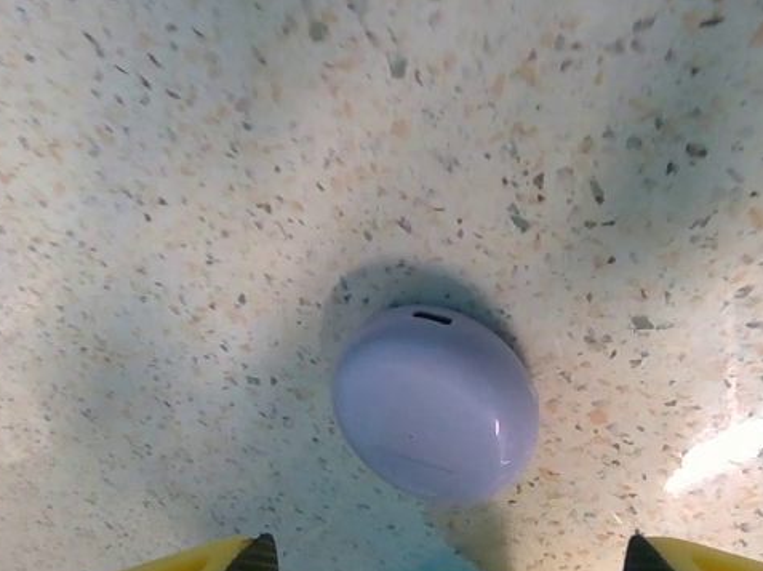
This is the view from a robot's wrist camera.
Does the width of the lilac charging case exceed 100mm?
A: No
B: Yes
A
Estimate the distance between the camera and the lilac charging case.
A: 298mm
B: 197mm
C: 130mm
C
